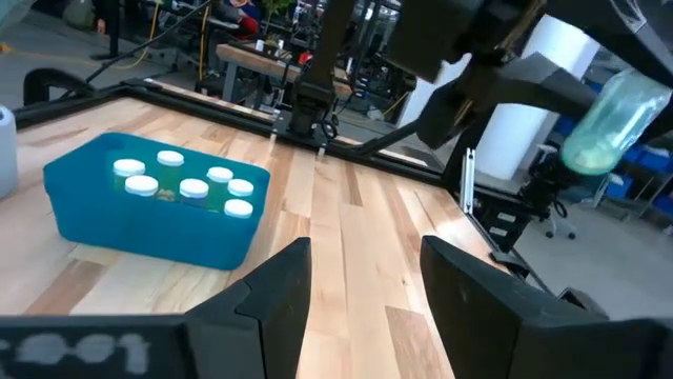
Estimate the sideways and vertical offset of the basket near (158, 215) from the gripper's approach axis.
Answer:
It's 0.171m left and 0.066m down.
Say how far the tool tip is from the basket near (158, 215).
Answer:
About 0.256m from the basket near (158, 215).
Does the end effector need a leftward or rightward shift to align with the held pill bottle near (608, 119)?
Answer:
Confirmed: right.
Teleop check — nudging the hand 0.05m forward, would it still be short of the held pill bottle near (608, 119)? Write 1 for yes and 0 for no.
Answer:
1
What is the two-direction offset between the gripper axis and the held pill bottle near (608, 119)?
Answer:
Go 0.141m right and 0.029m up.
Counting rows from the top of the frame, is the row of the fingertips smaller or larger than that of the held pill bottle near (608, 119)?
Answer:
The row number is larger for the fingertips.
